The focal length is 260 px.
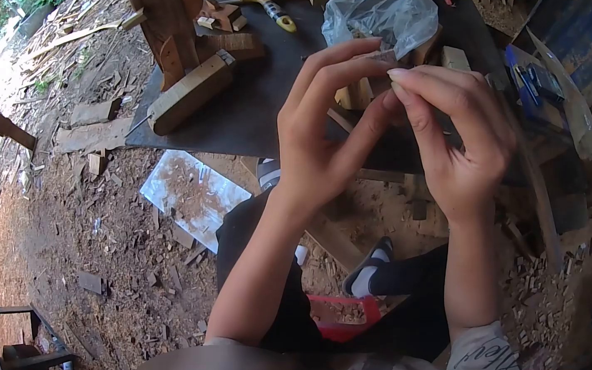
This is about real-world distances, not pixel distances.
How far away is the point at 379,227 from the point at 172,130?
92.1 centimetres

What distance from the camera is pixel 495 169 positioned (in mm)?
125

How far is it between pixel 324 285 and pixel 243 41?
959 millimetres

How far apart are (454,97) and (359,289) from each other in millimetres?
833

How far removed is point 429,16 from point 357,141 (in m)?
0.278

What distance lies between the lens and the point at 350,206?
3.521 ft

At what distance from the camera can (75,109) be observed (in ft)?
4.452

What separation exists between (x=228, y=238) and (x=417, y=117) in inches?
11.77

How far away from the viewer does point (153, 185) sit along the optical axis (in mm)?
1176

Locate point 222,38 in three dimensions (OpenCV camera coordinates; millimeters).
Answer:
(-101, -195, 293)

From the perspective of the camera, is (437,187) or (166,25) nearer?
(437,187)

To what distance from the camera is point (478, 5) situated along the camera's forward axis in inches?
58.44

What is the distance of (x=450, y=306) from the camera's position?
0.923ft

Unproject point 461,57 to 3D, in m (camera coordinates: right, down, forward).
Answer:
(0.242, -0.186, 0.285)

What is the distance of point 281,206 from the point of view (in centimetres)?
23.6

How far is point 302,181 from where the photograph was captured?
0.211 metres

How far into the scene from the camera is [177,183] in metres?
1.175

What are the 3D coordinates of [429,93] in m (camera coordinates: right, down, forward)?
(0.079, -0.054, 0.131)

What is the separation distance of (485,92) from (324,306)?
104.0 centimetres
